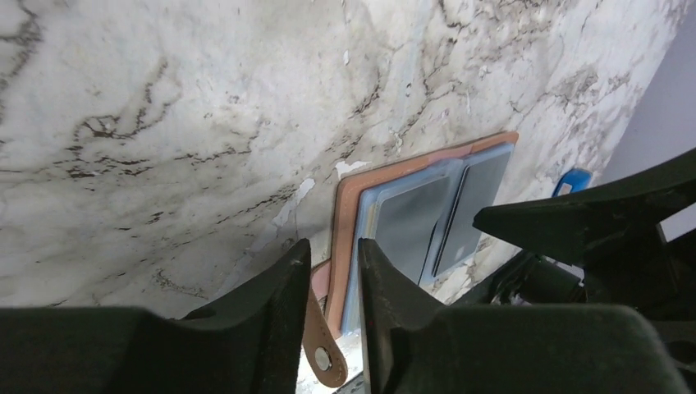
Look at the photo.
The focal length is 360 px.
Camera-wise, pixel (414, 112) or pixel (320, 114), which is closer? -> Pixel (320, 114).
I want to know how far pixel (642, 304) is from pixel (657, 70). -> ~56.1 cm.
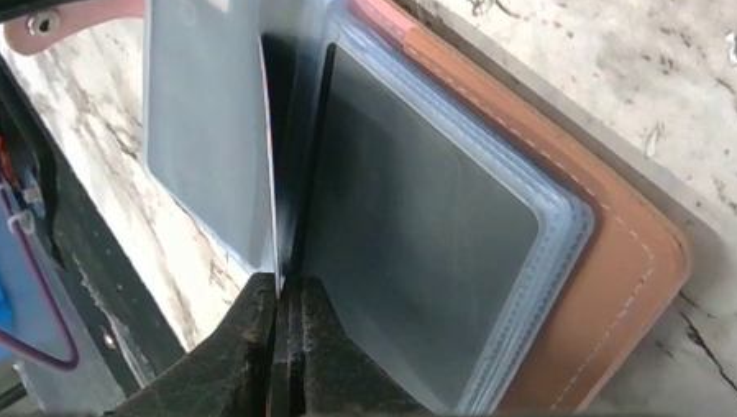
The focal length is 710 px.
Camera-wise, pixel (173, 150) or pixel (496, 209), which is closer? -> Pixel (496, 209).
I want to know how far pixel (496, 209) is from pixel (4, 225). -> ~59.5 cm.
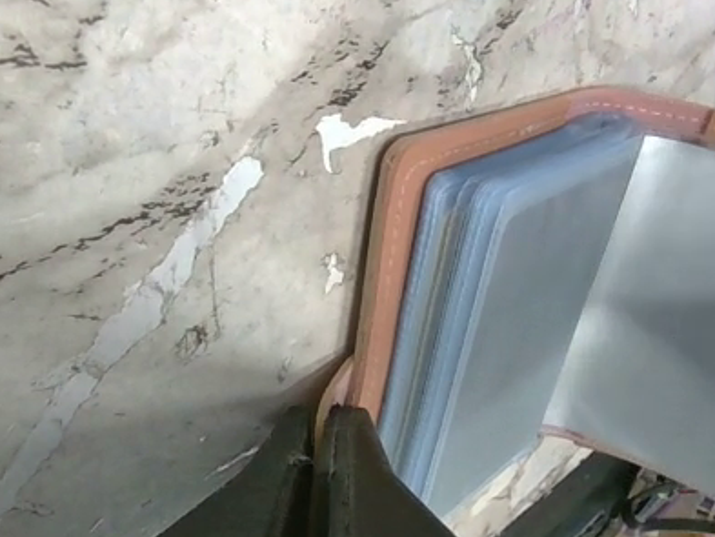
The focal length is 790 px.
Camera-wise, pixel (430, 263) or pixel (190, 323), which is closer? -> Pixel (190, 323).
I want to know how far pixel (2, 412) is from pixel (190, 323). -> ~2.9 cm.
